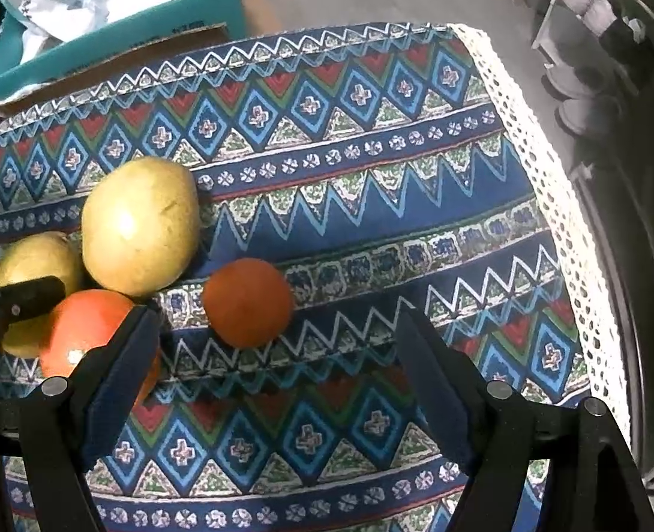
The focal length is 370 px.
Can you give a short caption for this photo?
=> Fruit on a blue patterned tablecloth
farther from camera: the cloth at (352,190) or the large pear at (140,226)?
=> It's the cloth.
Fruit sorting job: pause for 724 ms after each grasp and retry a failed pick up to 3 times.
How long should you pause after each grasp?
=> You should pause for 724 ms after each grasp.
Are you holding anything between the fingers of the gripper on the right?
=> No, the gripper on the right is open with nothing between its fingers.
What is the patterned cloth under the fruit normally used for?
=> It is normally used to cover and decorate a table.
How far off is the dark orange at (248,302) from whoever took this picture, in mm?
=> 170 mm.
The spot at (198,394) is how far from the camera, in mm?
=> That's 190 mm.
